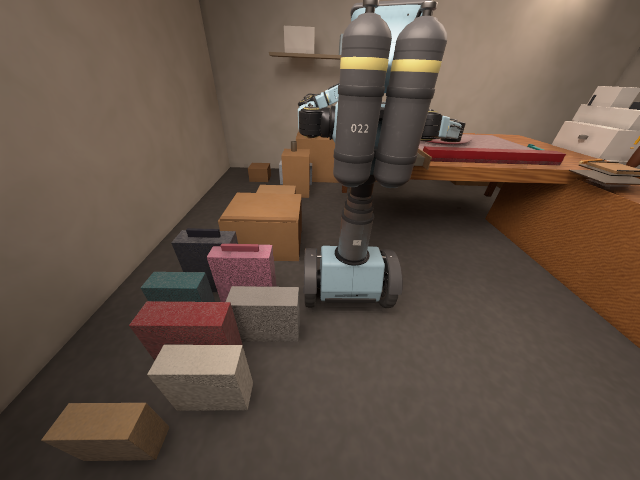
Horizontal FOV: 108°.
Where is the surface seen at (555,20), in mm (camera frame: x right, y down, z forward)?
(2700, -2517, 2654)

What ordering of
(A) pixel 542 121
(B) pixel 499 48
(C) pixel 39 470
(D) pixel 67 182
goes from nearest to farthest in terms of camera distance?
(C) pixel 39 470, (D) pixel 67 182, (B) pixel 499 48, (A) pixel 542 121

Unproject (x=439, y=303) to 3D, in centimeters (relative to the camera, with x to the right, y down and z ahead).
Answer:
(78.1, 41.5, 151.2)

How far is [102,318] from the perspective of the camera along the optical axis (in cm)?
133.4

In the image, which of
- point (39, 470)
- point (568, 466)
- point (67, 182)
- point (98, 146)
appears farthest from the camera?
point (98, 146)

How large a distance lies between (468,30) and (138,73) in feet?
11.260

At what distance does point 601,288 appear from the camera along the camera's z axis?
1.473m

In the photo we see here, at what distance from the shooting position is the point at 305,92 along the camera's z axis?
301.2 cm

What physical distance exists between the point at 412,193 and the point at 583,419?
7.861ft

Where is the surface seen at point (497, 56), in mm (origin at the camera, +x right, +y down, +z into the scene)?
(2173, -2247, 2833)

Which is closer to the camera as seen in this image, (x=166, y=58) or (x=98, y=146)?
(x=98, y=146)

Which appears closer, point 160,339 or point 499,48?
point 160,339

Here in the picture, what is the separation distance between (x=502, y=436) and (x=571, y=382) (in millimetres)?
529

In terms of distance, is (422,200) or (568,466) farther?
(422,200)

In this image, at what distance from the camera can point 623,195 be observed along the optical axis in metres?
1.401

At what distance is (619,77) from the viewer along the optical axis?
9.776ft

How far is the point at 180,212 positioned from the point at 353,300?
189.2 cm

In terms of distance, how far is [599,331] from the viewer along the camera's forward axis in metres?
1.381

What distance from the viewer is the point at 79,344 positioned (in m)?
1.205

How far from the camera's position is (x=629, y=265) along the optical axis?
134.5 centimetres

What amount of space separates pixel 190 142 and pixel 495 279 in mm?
3020

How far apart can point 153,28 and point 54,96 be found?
1176mm

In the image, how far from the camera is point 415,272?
1.748 meters
